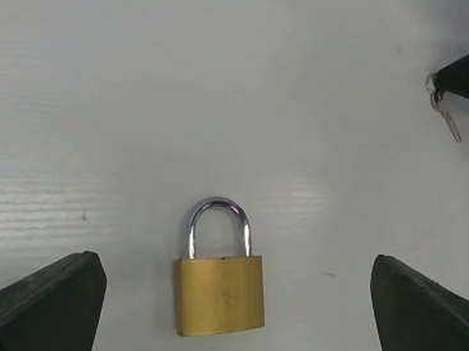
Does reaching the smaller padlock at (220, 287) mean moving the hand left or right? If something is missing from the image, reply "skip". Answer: left
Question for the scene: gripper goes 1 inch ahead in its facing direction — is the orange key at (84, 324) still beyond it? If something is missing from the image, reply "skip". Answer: skip
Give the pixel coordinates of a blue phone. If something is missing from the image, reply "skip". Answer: skip
